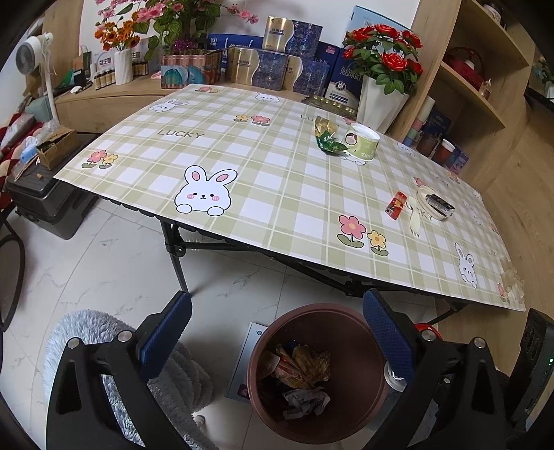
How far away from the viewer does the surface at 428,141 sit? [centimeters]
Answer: 64 centimeters.
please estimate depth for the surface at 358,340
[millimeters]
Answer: 375 millimeters.
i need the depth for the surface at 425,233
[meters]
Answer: 0.31 meters.
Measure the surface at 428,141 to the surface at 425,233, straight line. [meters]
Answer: 0.61 meters.
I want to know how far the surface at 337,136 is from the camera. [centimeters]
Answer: 46 centimeters.
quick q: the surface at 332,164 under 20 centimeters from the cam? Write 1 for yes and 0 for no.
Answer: 0
